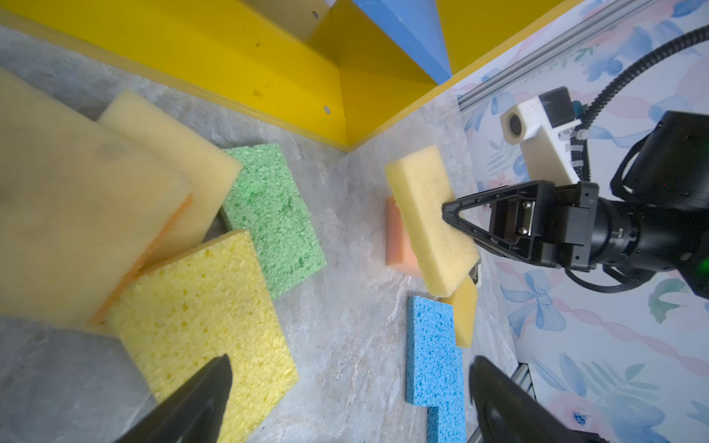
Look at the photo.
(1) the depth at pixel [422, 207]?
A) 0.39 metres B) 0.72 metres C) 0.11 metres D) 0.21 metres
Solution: D) 0.21 metres
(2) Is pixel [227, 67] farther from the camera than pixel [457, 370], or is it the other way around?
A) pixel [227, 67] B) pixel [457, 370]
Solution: B) pixel [457, 370]
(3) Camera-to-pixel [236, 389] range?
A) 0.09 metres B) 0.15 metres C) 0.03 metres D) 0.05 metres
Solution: B) 0.15 metres
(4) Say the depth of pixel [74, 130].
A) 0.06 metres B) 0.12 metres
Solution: B) 0.12 metres
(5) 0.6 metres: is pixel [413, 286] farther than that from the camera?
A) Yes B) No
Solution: B) No
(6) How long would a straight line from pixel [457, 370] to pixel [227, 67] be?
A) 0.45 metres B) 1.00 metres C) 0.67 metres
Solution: A) 0.45 metres
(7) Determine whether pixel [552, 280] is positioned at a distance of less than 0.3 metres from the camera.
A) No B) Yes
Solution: A) No
